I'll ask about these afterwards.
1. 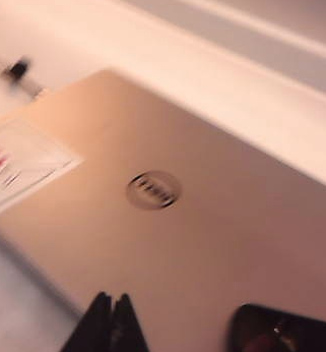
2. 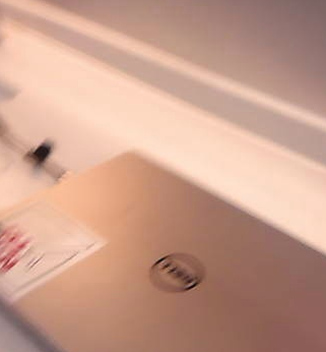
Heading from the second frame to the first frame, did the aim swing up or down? Down
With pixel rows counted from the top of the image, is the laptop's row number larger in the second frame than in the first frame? Yes
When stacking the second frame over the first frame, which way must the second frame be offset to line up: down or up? Up
